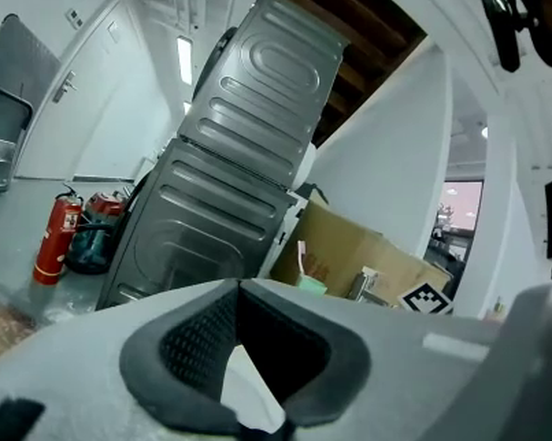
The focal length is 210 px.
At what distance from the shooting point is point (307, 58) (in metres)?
0.725

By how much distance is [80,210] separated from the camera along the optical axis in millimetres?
649

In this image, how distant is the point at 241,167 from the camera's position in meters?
0.709

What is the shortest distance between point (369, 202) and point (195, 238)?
50.30 inches

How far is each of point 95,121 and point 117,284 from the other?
8.028ft

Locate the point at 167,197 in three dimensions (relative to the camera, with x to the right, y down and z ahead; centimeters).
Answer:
(-36.4, -6.8, 63.5)

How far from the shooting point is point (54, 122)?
111.8 cm

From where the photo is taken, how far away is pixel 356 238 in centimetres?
71.6

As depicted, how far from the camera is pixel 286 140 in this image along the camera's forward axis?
75.3 centimetres

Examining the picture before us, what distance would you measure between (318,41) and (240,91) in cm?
47.9

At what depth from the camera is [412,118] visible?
1.328 meters

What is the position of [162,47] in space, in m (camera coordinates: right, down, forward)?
(-1.632, -2.562, 2.090)

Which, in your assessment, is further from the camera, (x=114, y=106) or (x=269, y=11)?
(x=114, y=106)

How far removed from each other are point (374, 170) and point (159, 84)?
3.823m

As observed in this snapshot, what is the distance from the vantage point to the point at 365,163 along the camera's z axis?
1680 millimetres

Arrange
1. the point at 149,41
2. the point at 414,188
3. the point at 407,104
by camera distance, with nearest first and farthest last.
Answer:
the point at 414,188, the point at 407,104, the point at 149,41

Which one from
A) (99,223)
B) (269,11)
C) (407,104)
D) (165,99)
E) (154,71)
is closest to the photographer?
(269,11)

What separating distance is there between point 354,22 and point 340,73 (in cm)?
44.6

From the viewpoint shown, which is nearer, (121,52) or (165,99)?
(121,52)

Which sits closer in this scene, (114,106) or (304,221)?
(304,221)

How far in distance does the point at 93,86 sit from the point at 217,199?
2.302 metres

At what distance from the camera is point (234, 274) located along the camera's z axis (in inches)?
30.48

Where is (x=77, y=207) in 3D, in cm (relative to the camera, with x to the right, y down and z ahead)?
(-82.6, -1.6, 63.4)
